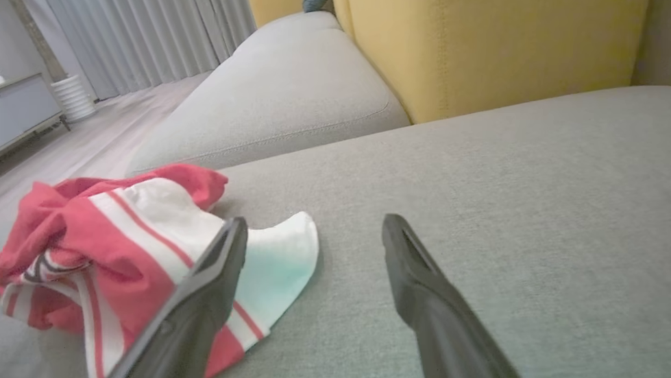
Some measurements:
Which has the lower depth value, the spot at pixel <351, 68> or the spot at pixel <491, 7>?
the spot at pixel <491, 7>
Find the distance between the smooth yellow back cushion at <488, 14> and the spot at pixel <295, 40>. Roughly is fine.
roughly 948 millimeters
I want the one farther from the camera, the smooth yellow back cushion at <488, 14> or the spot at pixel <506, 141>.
the smooth yellow back cushion at <488, 14>
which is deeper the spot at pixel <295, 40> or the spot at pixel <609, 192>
the spot at pixel <295, 40>
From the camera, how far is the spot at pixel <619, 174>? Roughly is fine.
roughly 250 millimeters
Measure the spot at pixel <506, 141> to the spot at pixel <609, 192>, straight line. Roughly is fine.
roughly 100 millimeters
